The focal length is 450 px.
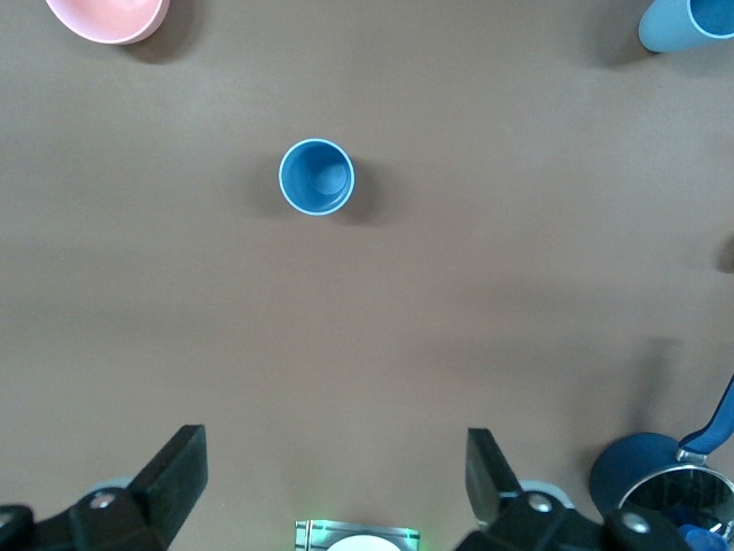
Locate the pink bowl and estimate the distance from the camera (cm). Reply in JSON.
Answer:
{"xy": [109, 17], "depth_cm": 50.7}

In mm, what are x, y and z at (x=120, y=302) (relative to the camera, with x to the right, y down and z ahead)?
(-345, 35, 612)

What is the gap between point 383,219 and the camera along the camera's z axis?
0.577 meters

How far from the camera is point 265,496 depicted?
0.686m

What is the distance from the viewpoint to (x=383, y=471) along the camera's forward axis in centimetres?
67.1

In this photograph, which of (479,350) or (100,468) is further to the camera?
(100,468)

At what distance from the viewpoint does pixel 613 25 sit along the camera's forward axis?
0.516m

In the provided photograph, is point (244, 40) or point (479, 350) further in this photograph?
point (479, 350)

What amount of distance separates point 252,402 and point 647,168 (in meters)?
0.618

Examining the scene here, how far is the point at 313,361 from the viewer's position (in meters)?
0.628

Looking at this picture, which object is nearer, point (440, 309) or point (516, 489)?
point (516, 489)

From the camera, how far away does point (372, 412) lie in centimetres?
64.6

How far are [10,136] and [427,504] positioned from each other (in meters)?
0.772

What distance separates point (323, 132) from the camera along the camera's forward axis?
1.811 feet

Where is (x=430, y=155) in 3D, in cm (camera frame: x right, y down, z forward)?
(7.6, -15.3, 55.6)

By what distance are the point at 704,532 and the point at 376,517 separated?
1.433 ft

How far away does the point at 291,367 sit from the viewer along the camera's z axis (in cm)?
63.1

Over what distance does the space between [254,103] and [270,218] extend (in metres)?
0.142
